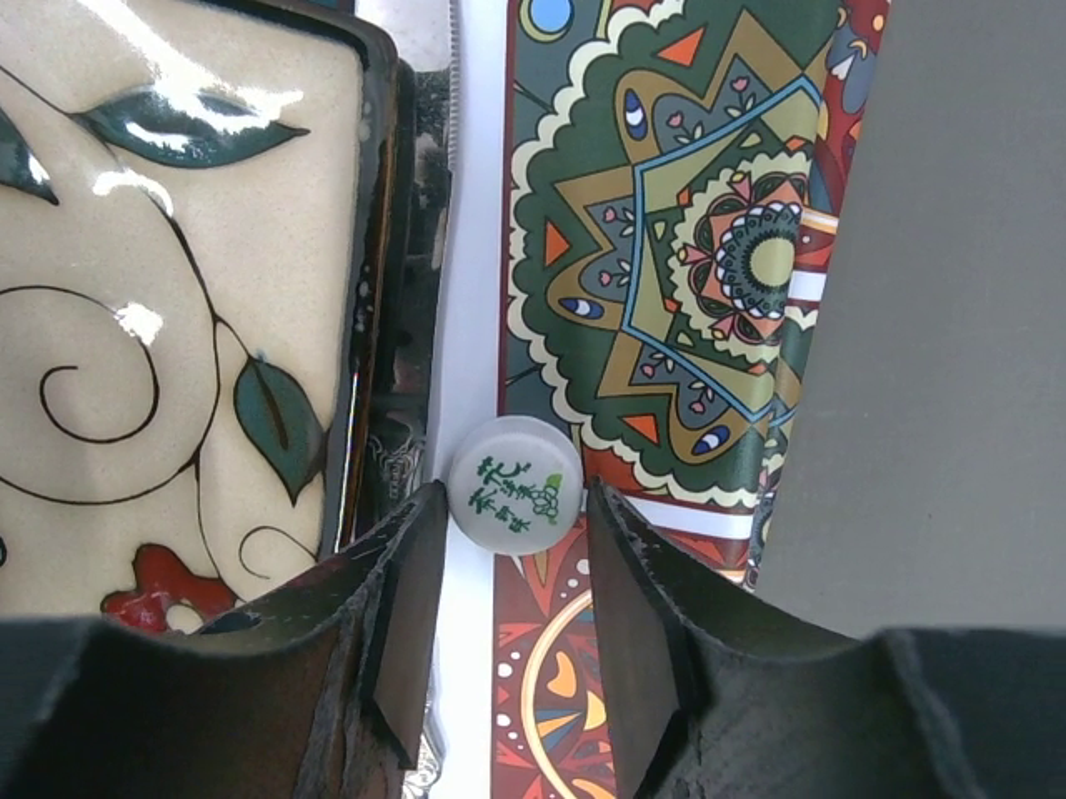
Question: Give me the width of the white cap, please.
Answer: ~2.9 centimeters

Question: From the camera, how far is the white cap?
Answer: ~13.9 centimeters

